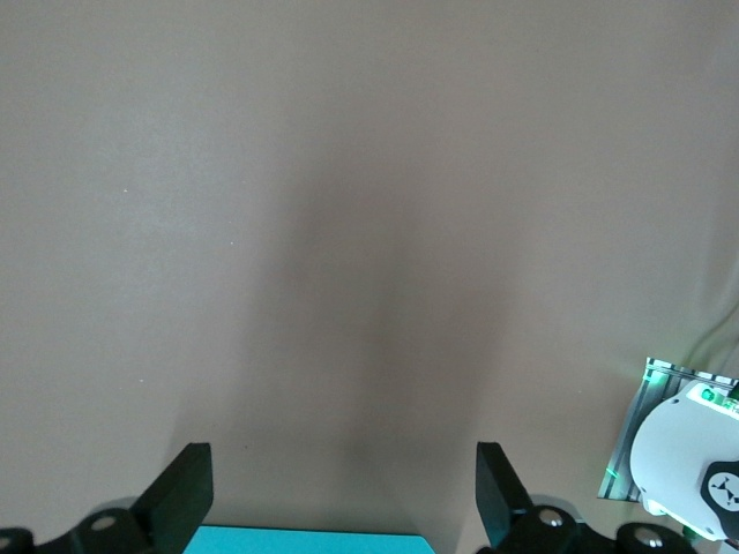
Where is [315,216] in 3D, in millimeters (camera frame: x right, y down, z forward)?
(-54, -62, 423)

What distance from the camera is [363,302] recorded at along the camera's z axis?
45.0cm

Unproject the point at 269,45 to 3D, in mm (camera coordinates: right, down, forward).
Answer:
(-91, -207, 390)

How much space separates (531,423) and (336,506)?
247 mm

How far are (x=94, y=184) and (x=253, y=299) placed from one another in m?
0.162

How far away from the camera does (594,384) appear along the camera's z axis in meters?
0.554

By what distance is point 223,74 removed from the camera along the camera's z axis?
15.05 inches

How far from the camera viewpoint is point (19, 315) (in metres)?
0.365

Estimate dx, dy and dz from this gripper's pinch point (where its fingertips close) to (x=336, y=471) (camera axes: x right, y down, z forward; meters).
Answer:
(-0.028, 0.137, 0.305)

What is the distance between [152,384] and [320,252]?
0.194 meters

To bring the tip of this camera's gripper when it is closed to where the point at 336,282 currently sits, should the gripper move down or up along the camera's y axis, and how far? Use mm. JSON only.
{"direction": "up", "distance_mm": 62}

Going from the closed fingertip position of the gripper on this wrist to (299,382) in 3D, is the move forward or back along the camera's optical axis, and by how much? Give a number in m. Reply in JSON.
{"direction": "forward", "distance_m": 0.279}

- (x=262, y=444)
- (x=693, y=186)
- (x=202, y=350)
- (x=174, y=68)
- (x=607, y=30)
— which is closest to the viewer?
(x=174, y=68)

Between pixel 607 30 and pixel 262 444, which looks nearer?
pixel 262 444

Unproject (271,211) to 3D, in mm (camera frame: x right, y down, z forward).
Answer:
(-93, -64, 411)

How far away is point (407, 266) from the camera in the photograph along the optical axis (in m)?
0.458

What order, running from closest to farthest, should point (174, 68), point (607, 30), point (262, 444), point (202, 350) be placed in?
point (174, 68) → point (202, 350) → point (262, 444) → point (607, 30)

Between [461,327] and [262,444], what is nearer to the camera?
[262,444]

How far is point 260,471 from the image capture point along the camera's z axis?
1.459 feet

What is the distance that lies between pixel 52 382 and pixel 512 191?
0.473 metres

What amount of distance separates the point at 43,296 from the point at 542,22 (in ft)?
1.767

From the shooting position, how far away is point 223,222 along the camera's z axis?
1.313 feet

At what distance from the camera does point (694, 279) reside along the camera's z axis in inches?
22.73

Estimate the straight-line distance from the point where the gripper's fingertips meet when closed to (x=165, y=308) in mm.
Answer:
293

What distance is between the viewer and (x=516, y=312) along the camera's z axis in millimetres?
505

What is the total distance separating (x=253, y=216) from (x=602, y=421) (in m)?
0.494

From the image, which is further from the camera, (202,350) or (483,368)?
(483,368)
